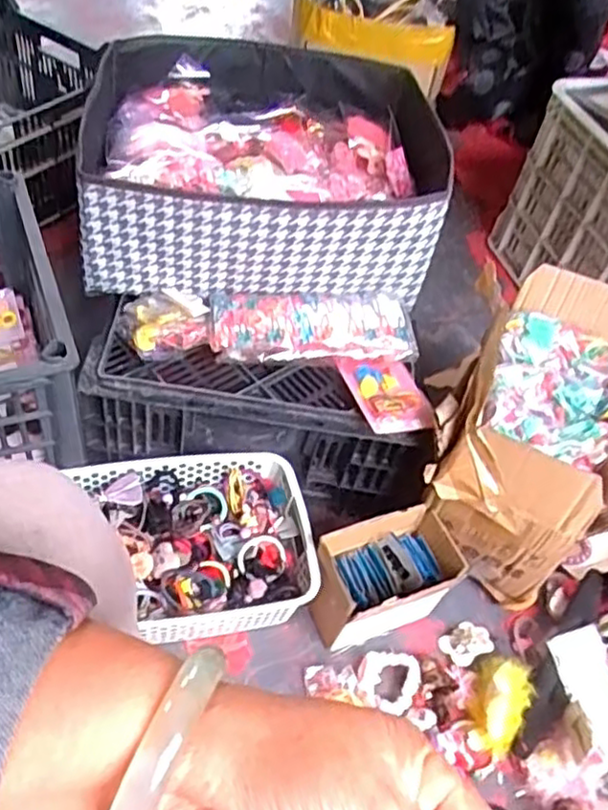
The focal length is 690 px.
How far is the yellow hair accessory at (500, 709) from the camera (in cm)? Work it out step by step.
Endpoints: (525, 664), (492, 761)
True span ≈ 10.9 cm
Span in pixels = √((525 - 492)² + (761 - 664)²) = 102 px
Distance = focal length × true span / span in pixels = 690 × 10.9 / 102 = 73.7 cm
